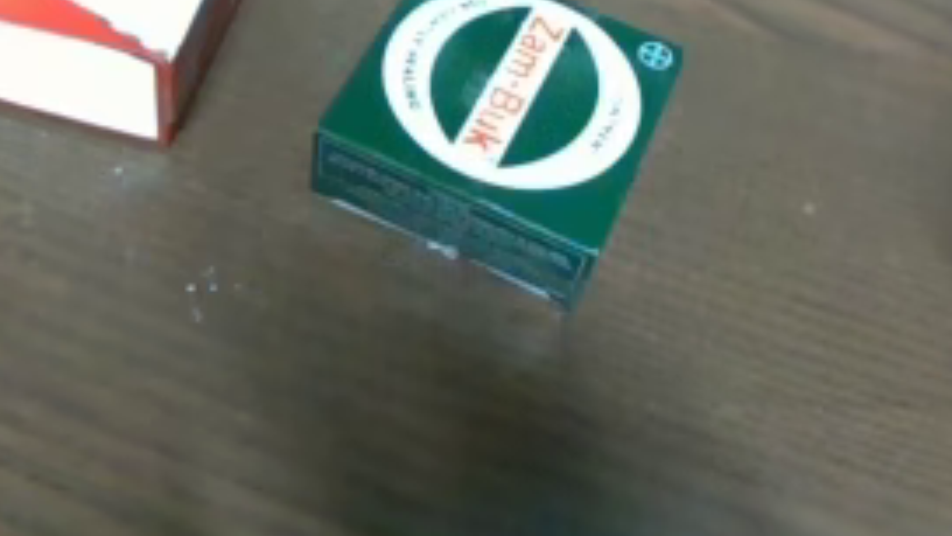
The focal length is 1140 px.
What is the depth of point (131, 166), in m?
0.242
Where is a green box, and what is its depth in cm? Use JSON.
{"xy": [491, 120], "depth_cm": 23.6}
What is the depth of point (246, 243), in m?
0.237
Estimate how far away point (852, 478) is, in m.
0.232
